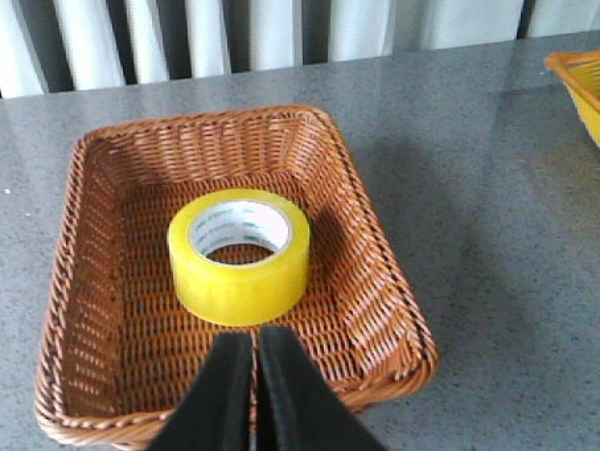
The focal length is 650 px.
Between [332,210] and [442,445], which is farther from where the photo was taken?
[332,210]

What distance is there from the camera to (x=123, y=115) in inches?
29.67

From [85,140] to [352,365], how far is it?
320 millimetres

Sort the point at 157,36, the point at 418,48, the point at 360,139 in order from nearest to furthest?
the point at 360,139 → the point at 157,36 → the point at 418,48

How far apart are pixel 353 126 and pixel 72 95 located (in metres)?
0.35

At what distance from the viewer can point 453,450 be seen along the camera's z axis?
0.43 m

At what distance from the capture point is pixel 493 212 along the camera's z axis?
0.61m

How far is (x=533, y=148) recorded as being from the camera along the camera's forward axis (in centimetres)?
68.6

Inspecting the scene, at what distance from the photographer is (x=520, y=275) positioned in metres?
0.55

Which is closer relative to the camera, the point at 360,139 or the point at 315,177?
the point at 315,177

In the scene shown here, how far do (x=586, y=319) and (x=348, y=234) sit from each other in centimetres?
19.1

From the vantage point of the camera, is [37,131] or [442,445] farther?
[37,131]

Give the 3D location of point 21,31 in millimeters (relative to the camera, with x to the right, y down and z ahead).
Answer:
(-324, -226, 738)

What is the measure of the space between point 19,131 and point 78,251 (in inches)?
12.14

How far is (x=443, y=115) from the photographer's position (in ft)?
2.44

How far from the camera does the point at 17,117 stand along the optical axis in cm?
75.0

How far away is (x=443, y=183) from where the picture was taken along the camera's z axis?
648 millimetres

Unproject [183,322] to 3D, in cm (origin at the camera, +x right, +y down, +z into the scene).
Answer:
(-9.1, 7.5, 50.1)

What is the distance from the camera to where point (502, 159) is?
67.4 cm

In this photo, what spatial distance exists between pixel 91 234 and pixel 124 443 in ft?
0.59

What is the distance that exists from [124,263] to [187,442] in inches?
19.34

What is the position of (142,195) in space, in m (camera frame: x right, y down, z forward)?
(-0.152, -0.029, 0.617)

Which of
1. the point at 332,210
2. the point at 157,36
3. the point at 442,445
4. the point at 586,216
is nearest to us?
the point at 442,445
